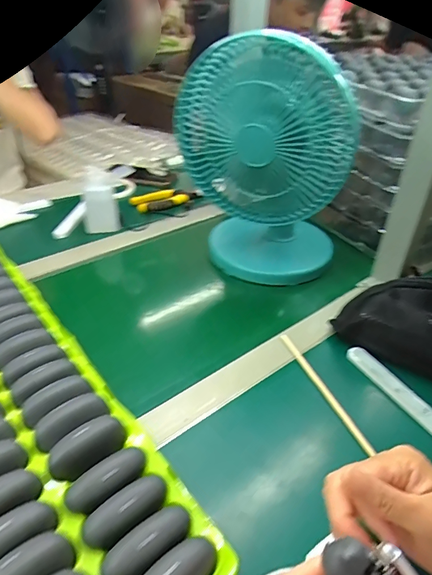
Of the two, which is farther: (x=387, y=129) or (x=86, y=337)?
(x=86, y=337)

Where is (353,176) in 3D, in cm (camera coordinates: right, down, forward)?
(21.8, -17.6, 64.7)

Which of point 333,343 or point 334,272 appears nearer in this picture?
point 333,343

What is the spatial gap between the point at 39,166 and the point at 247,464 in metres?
0.970

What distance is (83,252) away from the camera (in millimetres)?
707

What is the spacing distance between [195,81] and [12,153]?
63.1 centimetres

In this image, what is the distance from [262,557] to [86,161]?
951 mm

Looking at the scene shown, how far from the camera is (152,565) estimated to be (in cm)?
27.1

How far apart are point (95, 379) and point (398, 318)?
1.106 feet

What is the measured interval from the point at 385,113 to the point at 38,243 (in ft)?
1.948

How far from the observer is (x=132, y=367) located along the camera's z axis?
2.788 ft

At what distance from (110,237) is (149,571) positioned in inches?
21.34

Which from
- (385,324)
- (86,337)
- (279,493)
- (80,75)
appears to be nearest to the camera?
(279,493)

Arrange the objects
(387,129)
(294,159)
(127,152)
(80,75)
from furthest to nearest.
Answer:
(80,75), (127,152), (387,129), (294,159)

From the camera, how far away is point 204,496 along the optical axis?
0.353m

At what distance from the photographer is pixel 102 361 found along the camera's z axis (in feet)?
2.766

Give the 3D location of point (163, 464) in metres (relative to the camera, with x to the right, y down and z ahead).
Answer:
(-0.044, 0.149, 0.341)

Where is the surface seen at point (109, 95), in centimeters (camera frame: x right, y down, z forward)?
(-52.9, -94.9, 201.7)

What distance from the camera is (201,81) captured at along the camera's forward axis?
0.501 m

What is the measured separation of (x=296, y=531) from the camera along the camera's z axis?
32.6 centimetres

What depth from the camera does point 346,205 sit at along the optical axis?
0.707m

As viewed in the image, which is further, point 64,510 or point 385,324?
point 385,324

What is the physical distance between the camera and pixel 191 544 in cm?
28.3
